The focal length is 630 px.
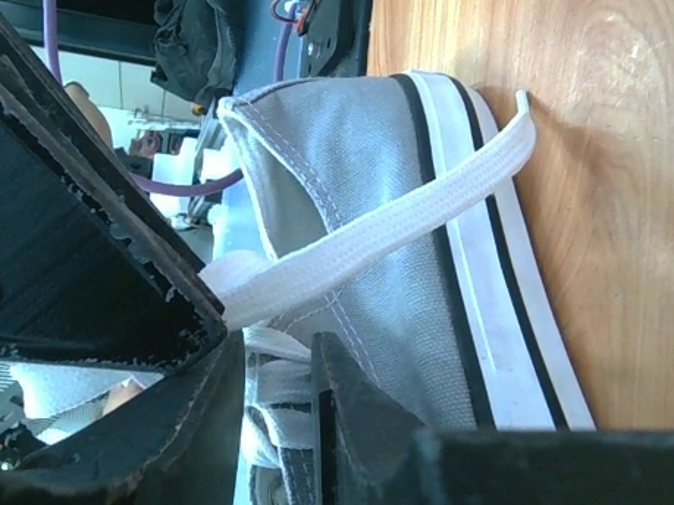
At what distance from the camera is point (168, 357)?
4.27 inches

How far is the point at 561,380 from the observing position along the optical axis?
14.1 cm

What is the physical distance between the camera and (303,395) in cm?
13.7

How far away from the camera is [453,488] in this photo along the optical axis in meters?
0.033

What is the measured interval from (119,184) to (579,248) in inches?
4.11

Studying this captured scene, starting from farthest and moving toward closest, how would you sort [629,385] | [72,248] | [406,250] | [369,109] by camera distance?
[369,109]
[406,250]
[629,385]
[72,248]

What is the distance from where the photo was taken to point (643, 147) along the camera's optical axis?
0.441 feet

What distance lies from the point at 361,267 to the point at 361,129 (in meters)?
0.050

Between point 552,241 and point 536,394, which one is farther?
point 552,241

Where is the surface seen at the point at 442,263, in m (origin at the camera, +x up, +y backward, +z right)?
(-0.003, -0.150, 0.025)

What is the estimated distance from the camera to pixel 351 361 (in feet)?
0.390

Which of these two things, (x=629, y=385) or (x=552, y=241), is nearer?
(x=629, y=385)

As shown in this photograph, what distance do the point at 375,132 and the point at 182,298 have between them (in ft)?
0.273

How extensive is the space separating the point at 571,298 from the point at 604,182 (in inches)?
1.08

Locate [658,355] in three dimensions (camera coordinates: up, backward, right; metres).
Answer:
(-0.020, -0.124, 0.061)

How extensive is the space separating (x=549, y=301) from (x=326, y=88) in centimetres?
8.2

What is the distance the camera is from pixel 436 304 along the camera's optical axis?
0.147 m

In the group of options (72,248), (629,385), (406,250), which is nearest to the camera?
(72,248)

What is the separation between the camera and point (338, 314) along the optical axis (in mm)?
148

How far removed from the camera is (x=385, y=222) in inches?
5.30

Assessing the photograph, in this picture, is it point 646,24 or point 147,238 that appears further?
point 646,24

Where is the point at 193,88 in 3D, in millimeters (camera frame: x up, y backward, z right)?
(224, -856, -198)

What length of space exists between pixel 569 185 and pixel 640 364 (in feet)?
0.158
